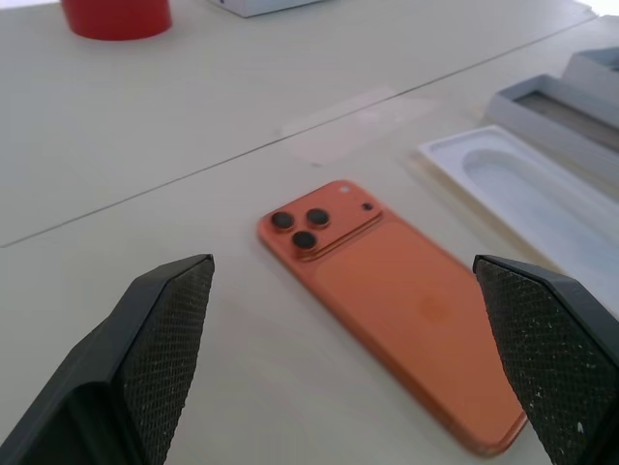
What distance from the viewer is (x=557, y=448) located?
0.07 m

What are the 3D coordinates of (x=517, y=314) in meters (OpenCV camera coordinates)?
(0.045, 0.017, 0.082)

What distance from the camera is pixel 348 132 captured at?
1.049ft

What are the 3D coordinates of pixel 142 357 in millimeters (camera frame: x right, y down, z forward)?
(-28, 20, 62)

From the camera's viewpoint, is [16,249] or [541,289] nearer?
[541,289]

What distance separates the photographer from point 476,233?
24.6 centimetres

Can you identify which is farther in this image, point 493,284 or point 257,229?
point 257,229

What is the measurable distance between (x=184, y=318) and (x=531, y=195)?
27.3 cm

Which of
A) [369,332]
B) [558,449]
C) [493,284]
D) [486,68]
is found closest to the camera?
[558,449]

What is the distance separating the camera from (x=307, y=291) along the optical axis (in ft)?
0.68

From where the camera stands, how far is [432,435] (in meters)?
0.16

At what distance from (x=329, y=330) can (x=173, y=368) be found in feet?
0.41

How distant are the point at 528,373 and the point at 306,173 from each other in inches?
8.63

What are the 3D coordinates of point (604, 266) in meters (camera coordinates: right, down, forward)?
(0.180, 0.020, 0.231)

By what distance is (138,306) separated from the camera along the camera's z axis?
6.8 cm

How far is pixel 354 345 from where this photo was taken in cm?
18.4

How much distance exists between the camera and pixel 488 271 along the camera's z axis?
9.4cm

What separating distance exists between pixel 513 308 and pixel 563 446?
0.03 m

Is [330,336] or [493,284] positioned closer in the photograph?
[493,284]

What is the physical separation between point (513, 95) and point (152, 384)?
1.371ft

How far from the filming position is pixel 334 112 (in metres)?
0.34

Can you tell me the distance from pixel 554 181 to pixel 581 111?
146 millimetres

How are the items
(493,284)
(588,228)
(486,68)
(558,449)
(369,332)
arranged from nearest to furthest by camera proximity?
(558,449)
(493,284)
(369,332)
(588,228)
(486,68)
